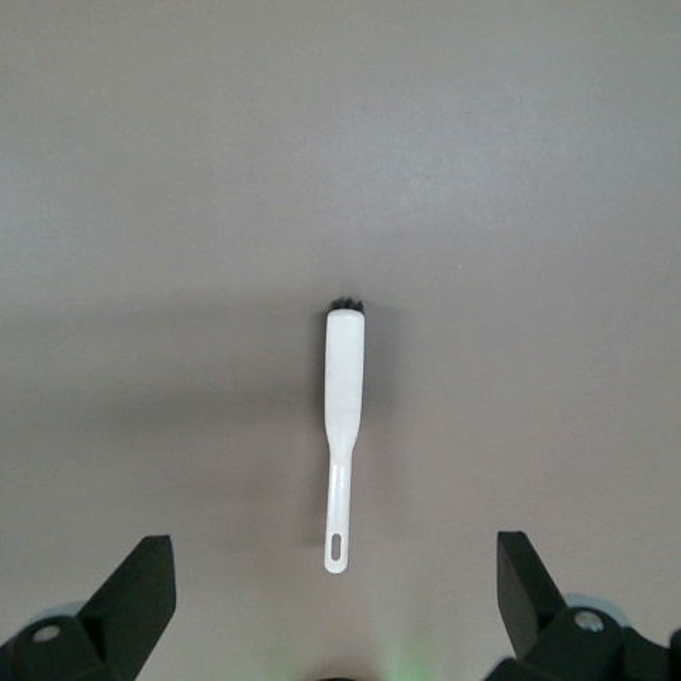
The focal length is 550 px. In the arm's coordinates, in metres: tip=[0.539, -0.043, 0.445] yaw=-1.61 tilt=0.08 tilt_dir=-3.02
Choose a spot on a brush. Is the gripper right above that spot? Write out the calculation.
Brush: at (345, 339)
Going straight down, the gripper lands at: (352, 323)
Gap right in the image ≈ -0.007 m
Gap up in the image ≈ -0.016 m
Image right, in the arm's axes = (cos(yaw), sin(yaw)) = (cos(-1.61), sin(-1.61)) = (-0.039, -0.999)
Image up, in the arm's axes = (-sin(yaw), cos(yaw)) = (0.999, -0.039)
Move = gap right × image right + gap up × image up = -0.007 × (-0.039, -0.999) + (-0.016) × (0.999, -0.039) = (-0.016, 0.008) m
Goal = tip + move = (0.539, -0.043) + (-0.016, 0.008) = (0.523, -0.035) m
Length of the move = √((-0.016)² + 0.008²) = 0.018 m
Lined up (within 0.02 m)? 0.018 < 0.02, so yes
